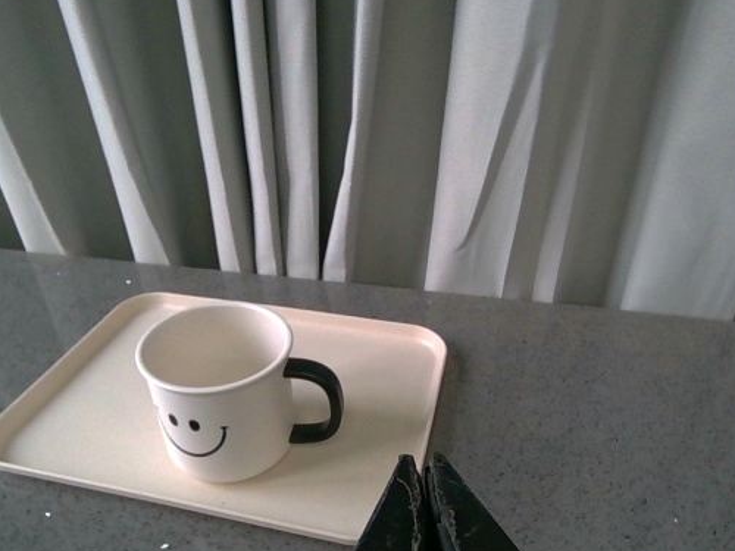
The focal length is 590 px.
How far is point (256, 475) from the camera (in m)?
0.378
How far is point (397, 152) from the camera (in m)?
0.523
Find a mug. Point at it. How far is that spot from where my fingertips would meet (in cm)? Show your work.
Where the fingertips would meet: at (421, 472), depth ≈ 10.0 cm
Mug: at (216, 363), depth ≈ 41.2 cm
Forward = object depth - fingertip depth = 41.2 - 10.0 = 31.2 cm
Right of the fingertips ≈ -11.9 cm
Down from the fingertips ≈ -0.6 cm
Total distance = sqrt(forward^2 + right^2 + down^2) = sqrt(31.2^2 + (-11.9)^2 + (-0.6)^2) = 33.4 cm
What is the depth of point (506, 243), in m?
0.526
